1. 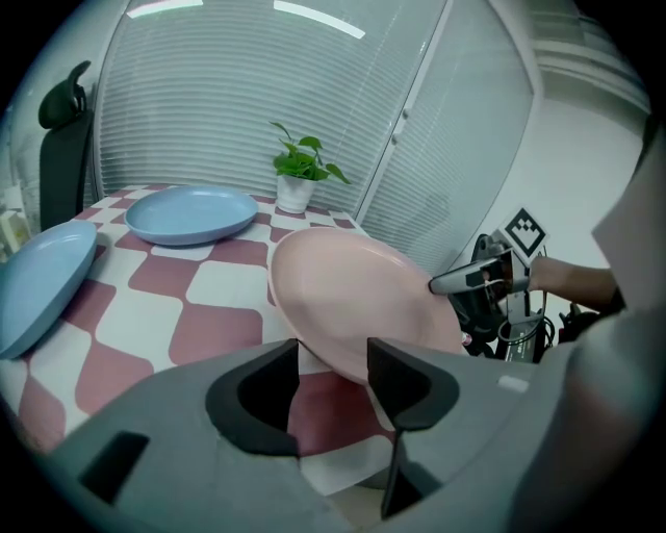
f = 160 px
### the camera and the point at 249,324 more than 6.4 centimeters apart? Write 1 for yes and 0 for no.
1

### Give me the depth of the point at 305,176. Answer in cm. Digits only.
35.3

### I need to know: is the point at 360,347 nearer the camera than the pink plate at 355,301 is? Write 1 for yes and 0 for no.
1

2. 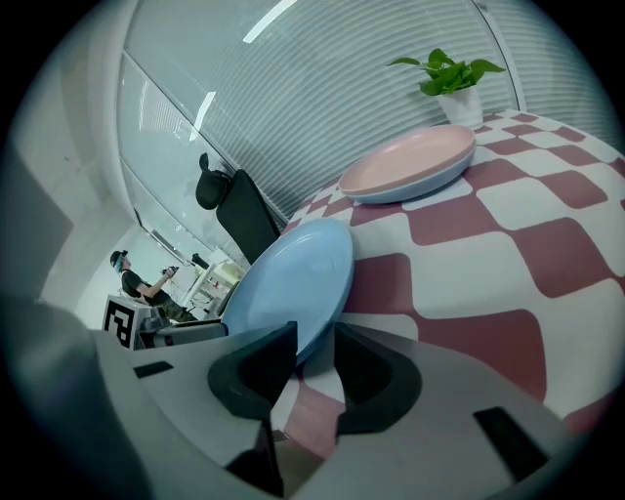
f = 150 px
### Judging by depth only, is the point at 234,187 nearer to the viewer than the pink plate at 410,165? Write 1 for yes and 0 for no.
0

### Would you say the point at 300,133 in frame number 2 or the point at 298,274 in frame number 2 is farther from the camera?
point at 300,133 in frame number 2

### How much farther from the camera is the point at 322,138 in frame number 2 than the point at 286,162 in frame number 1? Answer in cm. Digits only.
10.4

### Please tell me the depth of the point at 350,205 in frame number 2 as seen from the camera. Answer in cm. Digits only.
28.8

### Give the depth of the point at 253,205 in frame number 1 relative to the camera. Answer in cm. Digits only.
28.9

